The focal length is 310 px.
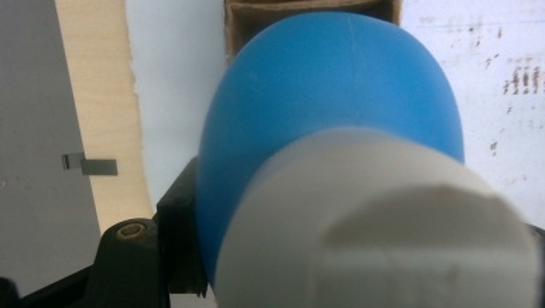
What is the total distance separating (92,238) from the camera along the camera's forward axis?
1.153 metres

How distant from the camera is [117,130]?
38.1 cm

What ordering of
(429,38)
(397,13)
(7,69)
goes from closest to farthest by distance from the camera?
1. (397,13)
2. (429,38)
3. (7,69)

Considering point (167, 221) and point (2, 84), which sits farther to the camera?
point (2, 84)

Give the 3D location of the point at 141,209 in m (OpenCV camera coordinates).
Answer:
(-0.174, 0.074, 0.410)

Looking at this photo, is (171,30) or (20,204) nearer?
(171,30)

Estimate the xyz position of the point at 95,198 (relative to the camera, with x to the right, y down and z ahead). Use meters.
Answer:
(-0.235, 0.059, 0.408)

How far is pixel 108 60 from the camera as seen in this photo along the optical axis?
35.7 centimetres

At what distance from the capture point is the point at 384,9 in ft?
0.570

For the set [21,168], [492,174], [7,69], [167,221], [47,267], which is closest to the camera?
[167,221]

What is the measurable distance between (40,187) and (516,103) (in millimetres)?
1360

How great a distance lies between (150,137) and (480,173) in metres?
0.403

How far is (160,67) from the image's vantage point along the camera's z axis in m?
0.349

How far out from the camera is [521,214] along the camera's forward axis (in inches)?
14.94

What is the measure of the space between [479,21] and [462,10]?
0.023 meters

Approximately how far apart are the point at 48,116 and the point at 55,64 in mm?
179

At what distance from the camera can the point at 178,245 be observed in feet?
0.288

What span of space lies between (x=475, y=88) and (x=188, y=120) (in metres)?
0.332

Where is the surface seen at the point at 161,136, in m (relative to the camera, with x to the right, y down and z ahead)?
(-0.134, -0.021, 0.372)

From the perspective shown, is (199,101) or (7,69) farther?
(7,69)

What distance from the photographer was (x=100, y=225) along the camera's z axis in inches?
16.49

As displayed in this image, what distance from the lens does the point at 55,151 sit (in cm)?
106.6

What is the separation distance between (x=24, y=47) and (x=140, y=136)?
0.933 metres
